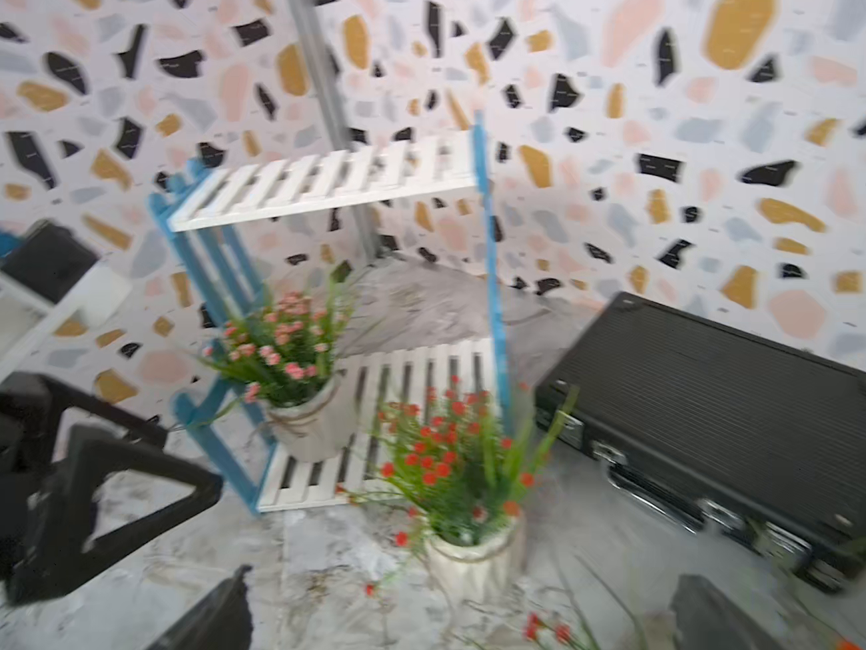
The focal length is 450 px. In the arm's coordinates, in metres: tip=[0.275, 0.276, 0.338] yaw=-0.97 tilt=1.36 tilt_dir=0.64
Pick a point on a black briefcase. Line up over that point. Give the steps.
Black briefcase: pixel (737, 430)
Spot straight below the gripper: below the picture
Gap right in the picture ≈ 0.214 m
Gap up in the picture ≈ 0.238 m
Picture right, in the arm's axes = (cos(yaw), sin(yaw)) = (cos(-0.97), sin(-0.97)) = (0.565, -0.825)
Picture up, in the arm's axes = (-sin(yaw), cos(yaw)) = (0.825, 0.565)
Move = gap right * picture right + gap up * picture up = 0.214 * (0.565, -0.825) + 0.238 * (0.825, 0.565) = (0.317, -0.042) m
Target = tip + move = (0.275, 0.276) + (0.317, -0.042) = (0.592, 0.234) m
Length of the move = sqrt(0.317^2 + (-0.042)^2) = 0.320 m
Lined up before the move (within 0.02 m)? 0.320 >= 0.02, so no
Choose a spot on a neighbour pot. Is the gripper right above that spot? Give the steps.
Neighbour pot: pixel (311, 427)
Spot straight below the gripper: below the picture
Gap right in the picture ≈ -0.207 m
Gap up in the picture ≈ 0.279 m
Picture right, in the arm's axes = (cos(yaw), sin(yaw)) = (cos(-0.97), sin(-0.97)) = (0.565, -0.825)
Picture up, in the arm's axes = (-sin(yaw), cos(yaw)) = (0.825, 0.565)
Move = gap right * picture right + gap up * picture up = -0.207 * (0.565, -0.825) + 0.279 * (0.825, 0.565) = (0.113, 0.328) m
Target = tip + move = (0.275, 0.276) + (0.113, 0.328) = (0.388, 0.604) m
Length of the move = sqrt(0.113^2 + 0.328^2) = 0.347 m
Lined up (within 0.02 m)? 0.347 >= 0.02, so no
